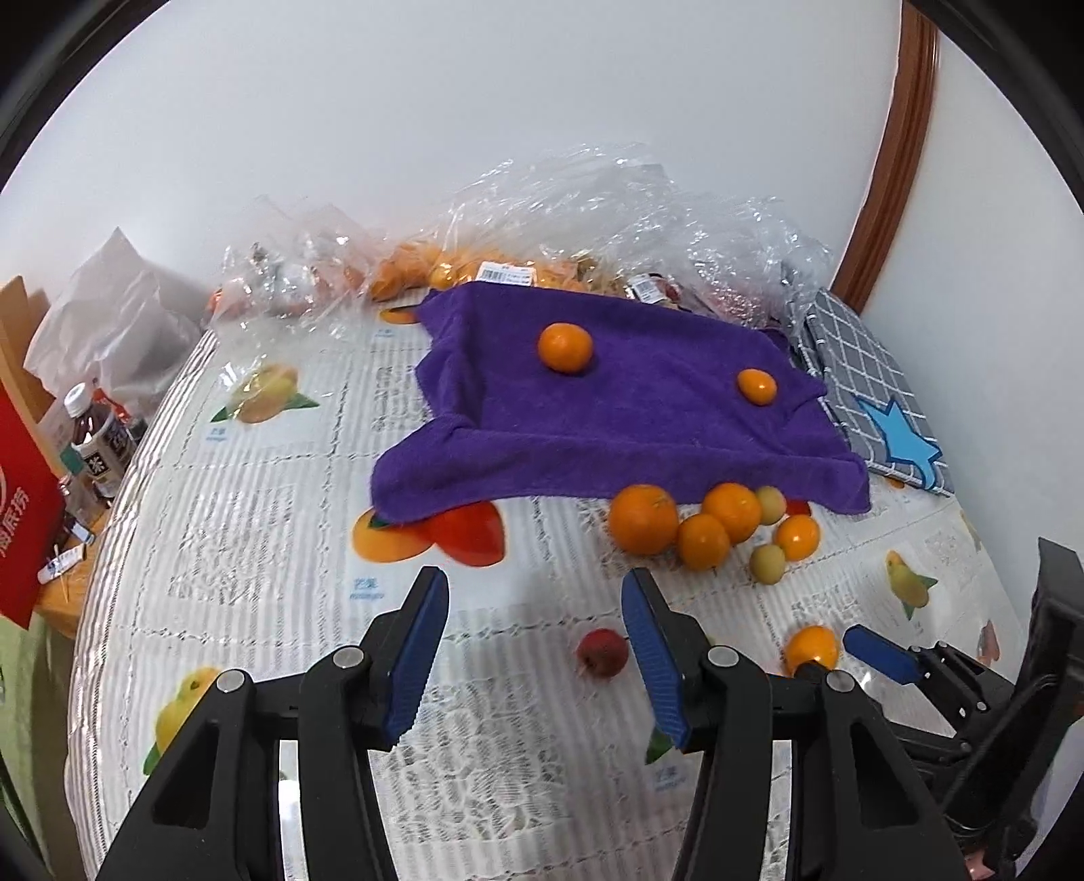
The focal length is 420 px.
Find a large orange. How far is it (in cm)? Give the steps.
Location: (641, 521)
Edge pixels: (643, 484), (643, 555)
Apparent size = 555 - 484 = 71 px
Actual size ≈ 3.9 cm
Depth = focal length × actual size / apparent size = 420 × 3.9 / 71 = 23.1 cm
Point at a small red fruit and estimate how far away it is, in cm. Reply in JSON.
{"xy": [603, 650], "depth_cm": 17.4}
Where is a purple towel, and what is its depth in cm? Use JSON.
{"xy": [656, 408], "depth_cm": 32.1}
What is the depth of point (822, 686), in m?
0.06
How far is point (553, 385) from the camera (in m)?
0.32
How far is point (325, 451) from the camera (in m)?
0.24
